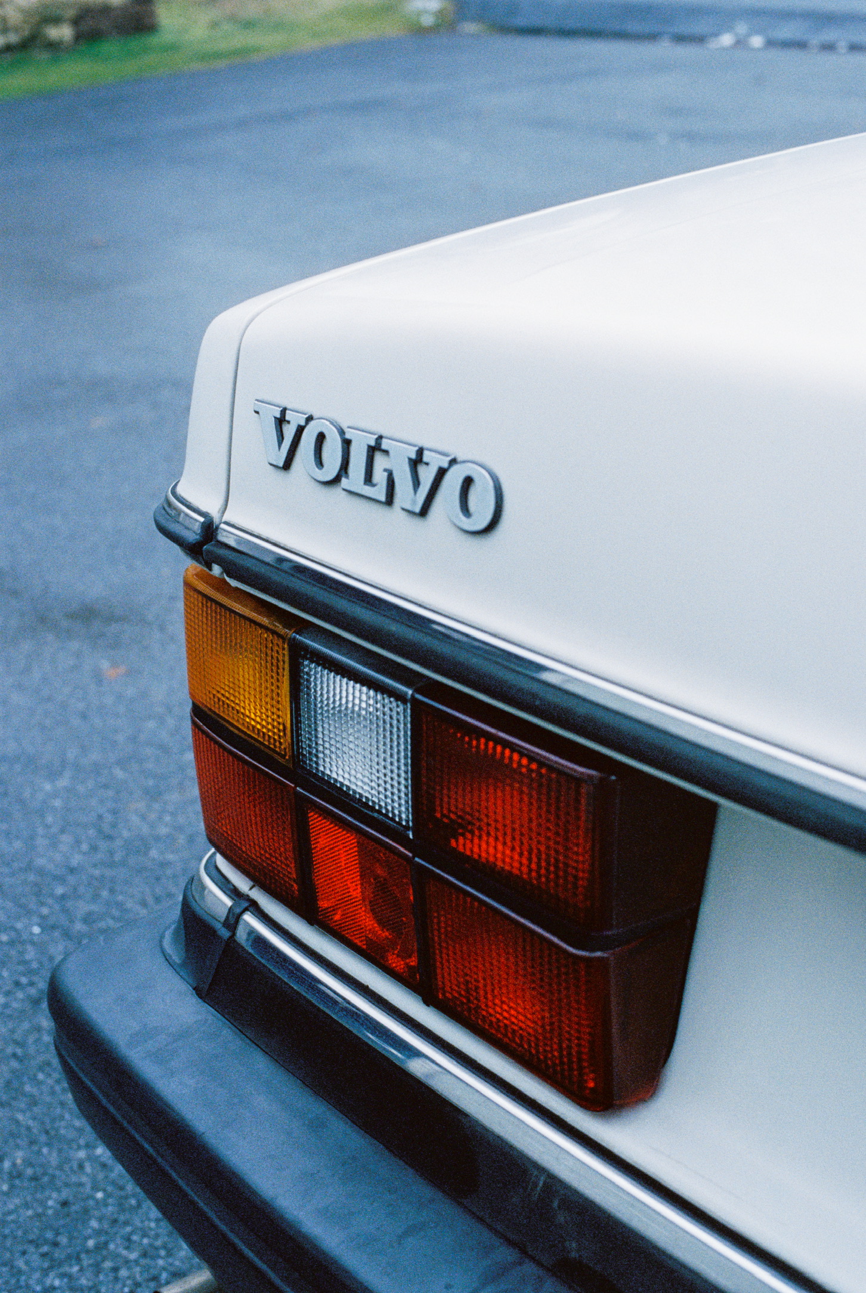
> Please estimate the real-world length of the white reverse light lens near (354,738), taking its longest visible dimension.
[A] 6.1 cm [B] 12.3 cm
[B]
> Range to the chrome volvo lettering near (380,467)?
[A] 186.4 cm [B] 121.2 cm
[B]
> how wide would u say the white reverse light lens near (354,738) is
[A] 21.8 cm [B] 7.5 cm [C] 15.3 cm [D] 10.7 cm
[B]
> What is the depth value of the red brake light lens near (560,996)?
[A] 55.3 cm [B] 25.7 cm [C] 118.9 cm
[C]
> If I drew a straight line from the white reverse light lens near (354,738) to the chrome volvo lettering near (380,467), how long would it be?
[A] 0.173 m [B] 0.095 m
[A]
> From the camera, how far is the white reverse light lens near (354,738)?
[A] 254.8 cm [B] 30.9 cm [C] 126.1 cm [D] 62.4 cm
[C]
